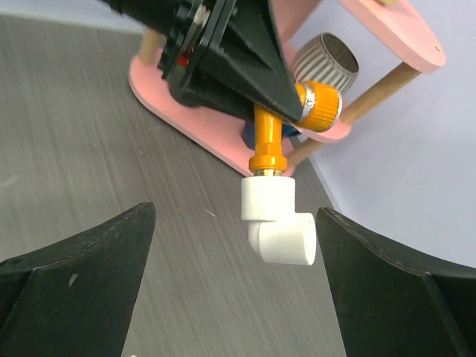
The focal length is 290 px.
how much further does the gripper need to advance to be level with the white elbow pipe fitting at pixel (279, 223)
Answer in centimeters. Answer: 1.4
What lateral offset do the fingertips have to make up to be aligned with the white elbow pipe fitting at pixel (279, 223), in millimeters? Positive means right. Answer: 28
